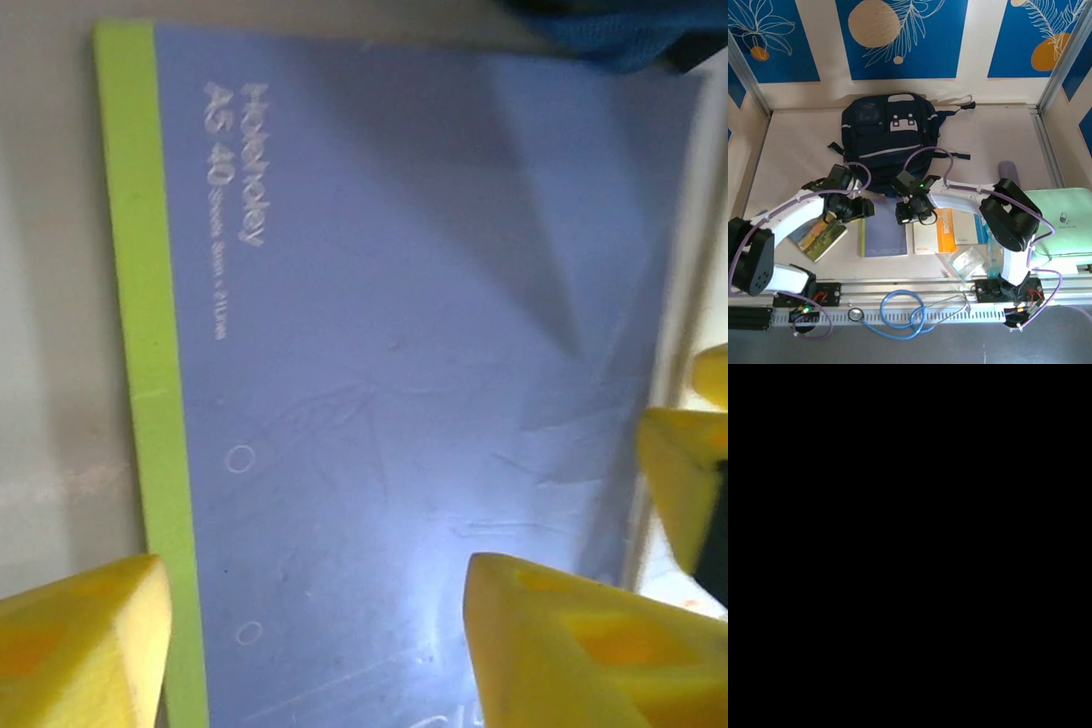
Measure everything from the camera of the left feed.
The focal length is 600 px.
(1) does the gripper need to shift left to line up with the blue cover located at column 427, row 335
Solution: no
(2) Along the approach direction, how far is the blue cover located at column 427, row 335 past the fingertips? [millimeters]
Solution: 63
